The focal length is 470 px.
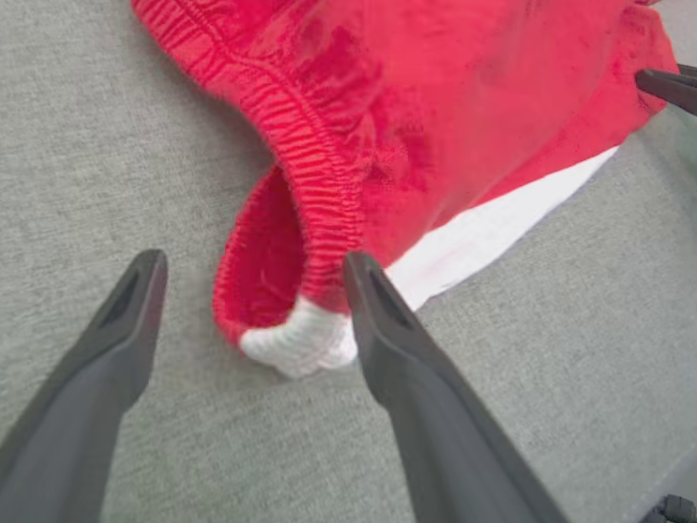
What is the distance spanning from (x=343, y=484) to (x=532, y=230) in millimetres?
132

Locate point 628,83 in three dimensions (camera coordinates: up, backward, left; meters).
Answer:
(0.094, -0.263, -0.145)

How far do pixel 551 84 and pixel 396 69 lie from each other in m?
0.097

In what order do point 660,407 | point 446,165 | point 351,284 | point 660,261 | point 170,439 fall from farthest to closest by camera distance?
point 660,261, point 660,407, point 446,165, point 170,439, point 351,284

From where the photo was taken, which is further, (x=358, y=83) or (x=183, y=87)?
(x=183, y=87)

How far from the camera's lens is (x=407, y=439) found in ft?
0.251

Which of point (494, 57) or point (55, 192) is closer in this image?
point (55, 192)

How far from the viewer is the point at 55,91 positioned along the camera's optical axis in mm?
141

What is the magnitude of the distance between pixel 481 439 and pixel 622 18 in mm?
272

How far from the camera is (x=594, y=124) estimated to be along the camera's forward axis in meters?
0.242

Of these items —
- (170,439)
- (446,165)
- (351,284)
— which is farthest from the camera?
(446,165)

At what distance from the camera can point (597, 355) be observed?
20.3 cm

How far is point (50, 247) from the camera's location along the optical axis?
0.408ft

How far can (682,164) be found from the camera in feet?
0.947

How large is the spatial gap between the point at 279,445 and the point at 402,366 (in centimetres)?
7.5

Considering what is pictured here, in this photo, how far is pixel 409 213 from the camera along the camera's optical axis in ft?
0.465

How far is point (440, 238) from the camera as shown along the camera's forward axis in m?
0.180

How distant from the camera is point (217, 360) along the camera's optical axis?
0.137 metres

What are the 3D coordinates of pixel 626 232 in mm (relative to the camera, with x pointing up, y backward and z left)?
(14, -242, -129)

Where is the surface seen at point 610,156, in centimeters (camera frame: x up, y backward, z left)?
(5.4, -25.7, -13.2)

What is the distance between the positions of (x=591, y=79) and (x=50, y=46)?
23.1 cm

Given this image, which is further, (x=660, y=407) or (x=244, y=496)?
(x=660, y=407)

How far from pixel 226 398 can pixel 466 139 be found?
10.8cm
